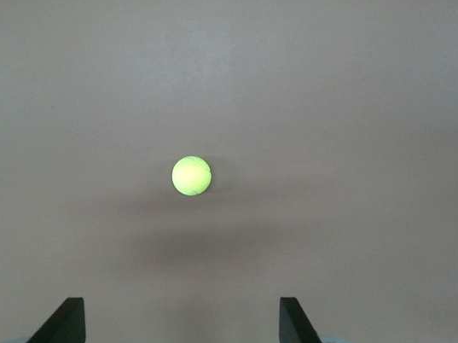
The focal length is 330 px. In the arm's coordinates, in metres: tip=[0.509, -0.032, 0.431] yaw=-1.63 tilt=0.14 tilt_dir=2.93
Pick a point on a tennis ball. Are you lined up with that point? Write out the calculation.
Tennis ball: at (190, 176)
Spot straight below the gripper: (202, 162)
Error right in the picture ~ -0.019 m
Error up in the picture ~ -0.019 m
Picture right, in the arm's axes = (cos(yaw), sin(yaw)) = (cos(-1.63), sin(-1.63)) = (-0.059, -0.998)
Picture up, in the arm's axes = (-sin(yaw), cos(yaw)) = (0.998, -0.059)
Move = error right * picture right + error up * picture up = -0.019 * (-0.059, -0.998) + (-0.019) * (0.998, -0.059) = (-0.018, 0.020) m
Goal = tip + move = (0.509, -0.032) + (-0.018, 0.020) = (0.491, -0.012) m
Length of the move = sqrt((-0.018)**2 + 0.020**2) = 0.027 m
Lined up (within 0.02 m)? 0.027 >= 0.02, so no
